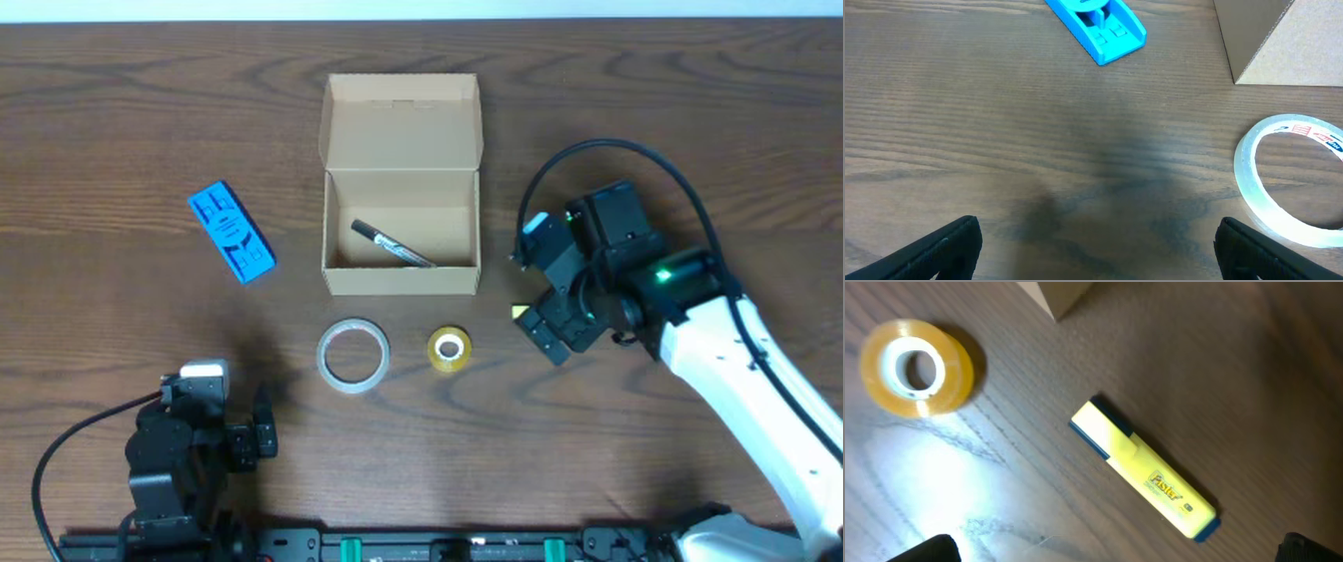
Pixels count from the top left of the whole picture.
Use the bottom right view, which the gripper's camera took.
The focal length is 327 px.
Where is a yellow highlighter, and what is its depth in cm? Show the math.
Position in the image: (1142, 483)
Edge pixels: (1082, 406), (1209, 533)
Span in pixels = sqrt((1209 - 1082)^2 + (533 - 406)^2) = 180 px
Real span: about 11.4 cm
Distance = focal length * real span / span in pixels = 327 * 11.4 / 180 = 20.7 cm
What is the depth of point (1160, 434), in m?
0.212
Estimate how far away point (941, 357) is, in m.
0.182
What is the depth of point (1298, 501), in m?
0.223
